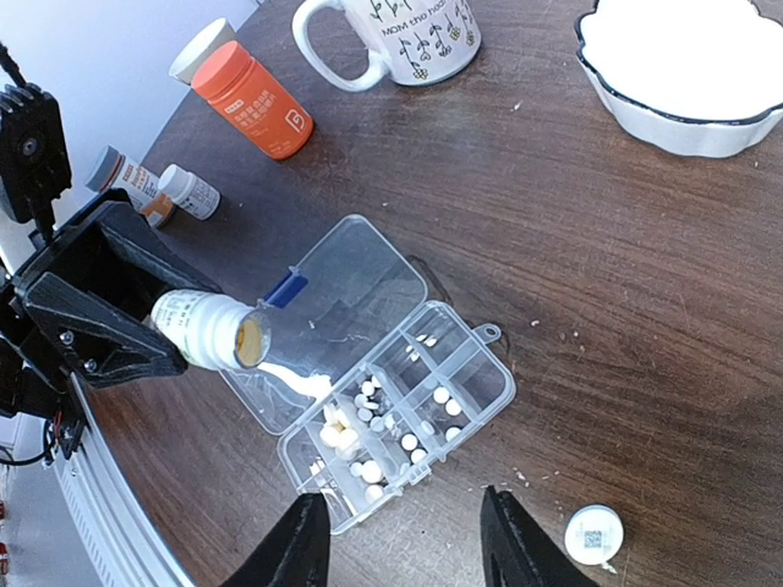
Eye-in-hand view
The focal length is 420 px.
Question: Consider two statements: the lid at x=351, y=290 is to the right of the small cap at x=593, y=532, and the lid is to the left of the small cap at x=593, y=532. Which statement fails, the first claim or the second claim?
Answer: the first claim

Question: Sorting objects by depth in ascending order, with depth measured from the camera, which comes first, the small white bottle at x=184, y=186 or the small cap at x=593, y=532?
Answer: the small cap

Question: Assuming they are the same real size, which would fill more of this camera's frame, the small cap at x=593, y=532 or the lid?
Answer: the small cap

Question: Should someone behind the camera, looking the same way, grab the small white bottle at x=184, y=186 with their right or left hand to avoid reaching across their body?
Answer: left

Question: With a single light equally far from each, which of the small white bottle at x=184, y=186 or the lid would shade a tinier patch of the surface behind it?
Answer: the small white bottle

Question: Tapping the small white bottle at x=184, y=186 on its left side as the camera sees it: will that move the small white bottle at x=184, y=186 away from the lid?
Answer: no

